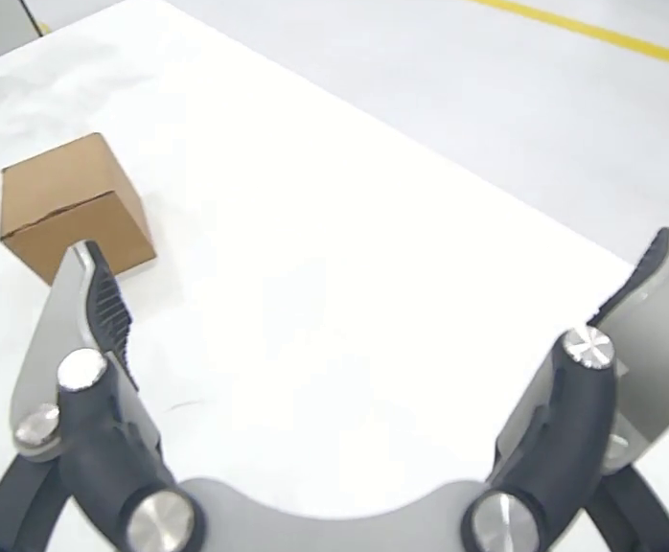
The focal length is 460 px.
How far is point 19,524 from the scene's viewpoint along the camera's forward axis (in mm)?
79

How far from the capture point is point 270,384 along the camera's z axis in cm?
32.7

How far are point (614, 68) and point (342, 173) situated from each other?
5.063ft

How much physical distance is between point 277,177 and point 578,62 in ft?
5.042

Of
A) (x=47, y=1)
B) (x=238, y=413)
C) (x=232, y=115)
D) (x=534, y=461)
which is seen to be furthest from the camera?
(x=47, y=1)

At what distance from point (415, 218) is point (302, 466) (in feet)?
0.688

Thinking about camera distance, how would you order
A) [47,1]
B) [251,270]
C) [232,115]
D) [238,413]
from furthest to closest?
[47,1]
[232,115]
[251,270]
[238,413]

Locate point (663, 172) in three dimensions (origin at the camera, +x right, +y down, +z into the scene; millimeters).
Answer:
(915, -280, 1167)

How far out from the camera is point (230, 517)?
68 millimetres

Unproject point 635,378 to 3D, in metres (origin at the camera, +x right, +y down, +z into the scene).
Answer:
(0.055, 0.019, 0.082)

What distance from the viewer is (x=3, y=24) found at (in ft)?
3.721

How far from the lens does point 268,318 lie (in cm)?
35.6

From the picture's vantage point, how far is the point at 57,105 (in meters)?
0.532

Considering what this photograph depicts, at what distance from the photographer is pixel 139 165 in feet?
1.531

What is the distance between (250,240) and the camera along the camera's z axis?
40.0 cm

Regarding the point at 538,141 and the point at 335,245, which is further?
the point at 538,141

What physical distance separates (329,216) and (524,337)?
190 mm

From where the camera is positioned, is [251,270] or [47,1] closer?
[251,270]

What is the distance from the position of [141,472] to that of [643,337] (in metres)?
0.088

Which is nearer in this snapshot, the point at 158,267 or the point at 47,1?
the point at 158,267

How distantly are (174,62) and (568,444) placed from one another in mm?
620

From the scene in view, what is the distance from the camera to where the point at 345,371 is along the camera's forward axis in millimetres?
325

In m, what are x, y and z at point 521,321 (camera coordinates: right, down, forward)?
(0.134, 0.032, 0.326)
